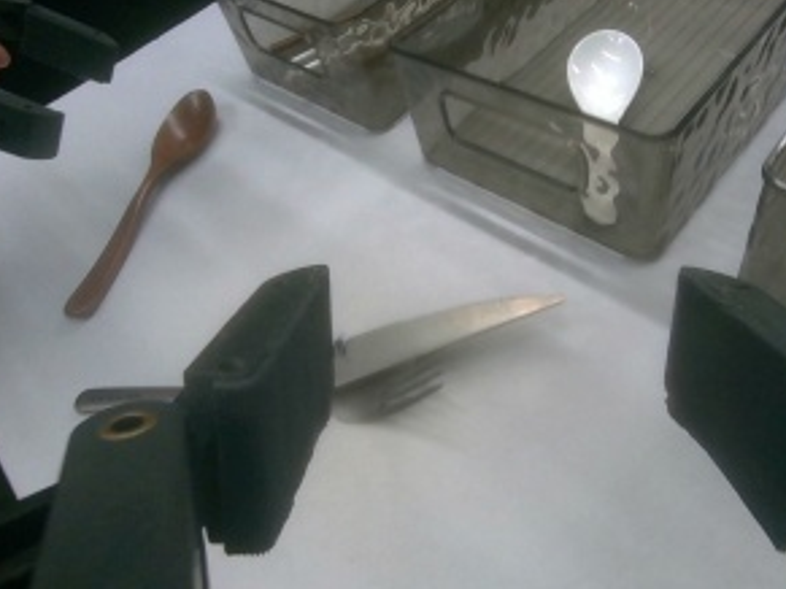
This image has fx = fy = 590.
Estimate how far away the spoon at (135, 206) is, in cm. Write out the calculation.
True size ≈ 16.8 cm
Edge pixels: (65, 312), (209, 96)
Apparent size = √((209 − 65)² + (312 − 96)²) = 260 px
Distance = focal length × true size ÷ apparent size = 590 × 16.8 ÷ 260 = 38.1 cm
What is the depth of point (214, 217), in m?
0.352
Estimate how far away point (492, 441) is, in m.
0.235
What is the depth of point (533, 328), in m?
0.264
